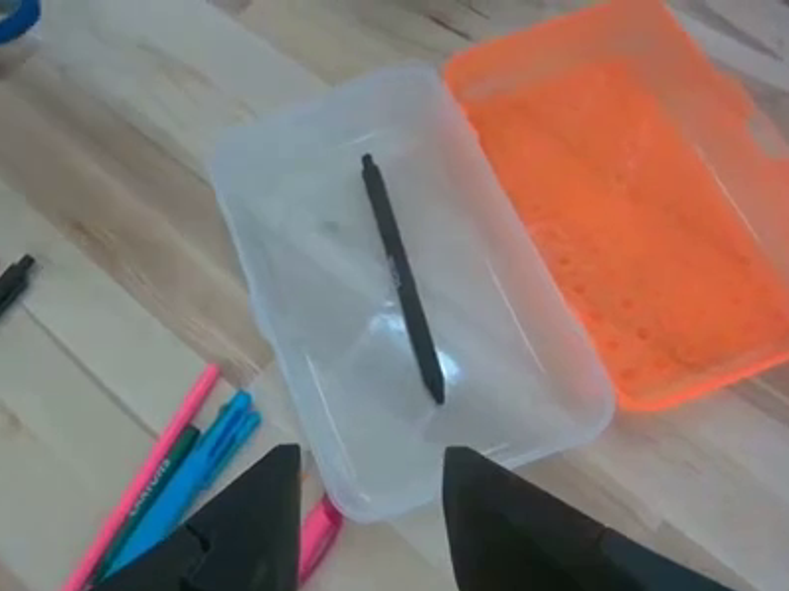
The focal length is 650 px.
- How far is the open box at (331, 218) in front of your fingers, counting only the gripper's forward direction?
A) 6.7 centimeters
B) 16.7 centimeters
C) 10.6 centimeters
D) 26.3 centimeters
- D) 26.3 centimeters
